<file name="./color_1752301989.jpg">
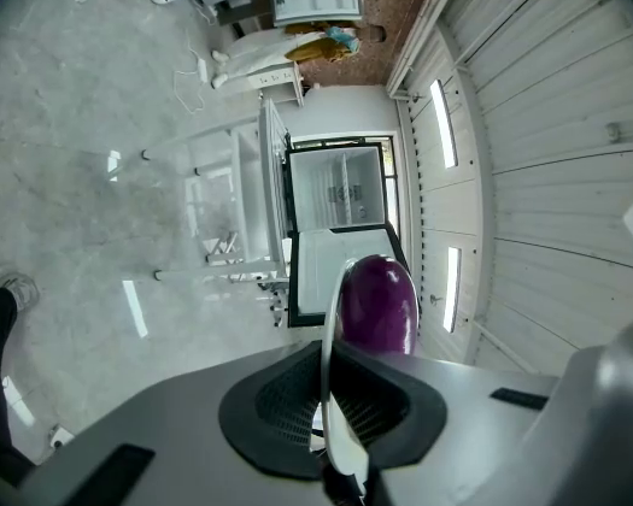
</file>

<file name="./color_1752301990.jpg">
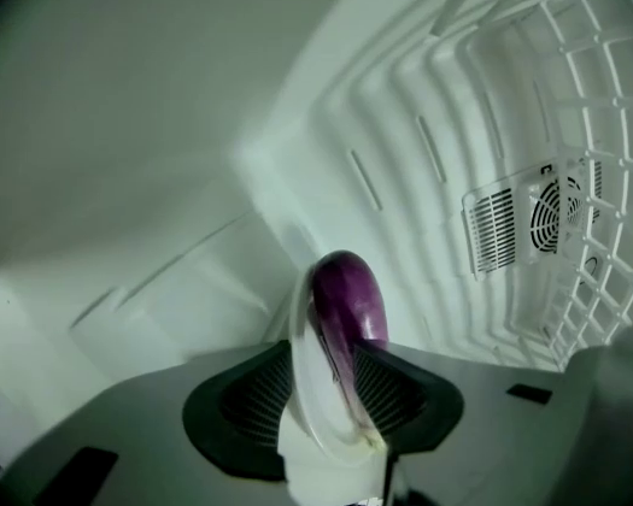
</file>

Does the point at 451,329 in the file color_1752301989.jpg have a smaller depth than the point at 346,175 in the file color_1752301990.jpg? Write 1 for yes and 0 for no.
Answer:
0
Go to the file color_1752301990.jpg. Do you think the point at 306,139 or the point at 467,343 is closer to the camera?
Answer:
point at 306,139
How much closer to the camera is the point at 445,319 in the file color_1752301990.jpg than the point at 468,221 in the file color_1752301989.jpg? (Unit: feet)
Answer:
5.9
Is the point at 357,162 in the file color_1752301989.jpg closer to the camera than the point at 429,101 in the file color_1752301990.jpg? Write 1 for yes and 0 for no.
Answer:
0
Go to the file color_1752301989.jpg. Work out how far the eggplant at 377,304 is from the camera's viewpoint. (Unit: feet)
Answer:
0.3
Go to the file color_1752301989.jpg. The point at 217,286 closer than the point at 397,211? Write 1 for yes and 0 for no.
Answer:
1
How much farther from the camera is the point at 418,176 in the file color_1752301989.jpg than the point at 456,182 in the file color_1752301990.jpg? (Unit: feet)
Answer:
10.1
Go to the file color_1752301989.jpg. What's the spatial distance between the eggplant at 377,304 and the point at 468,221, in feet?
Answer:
9.2
